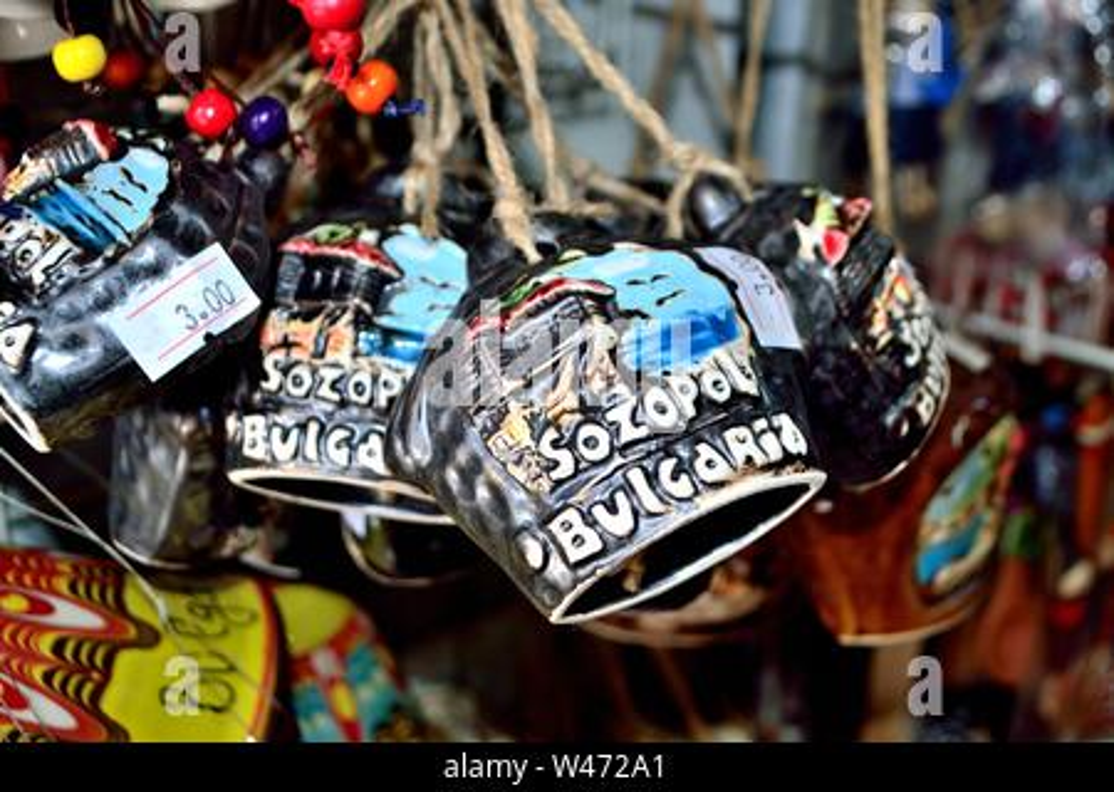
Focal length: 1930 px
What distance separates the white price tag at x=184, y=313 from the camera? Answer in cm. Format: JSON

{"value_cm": 35.6}

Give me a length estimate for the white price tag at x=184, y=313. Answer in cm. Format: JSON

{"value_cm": 2.5}

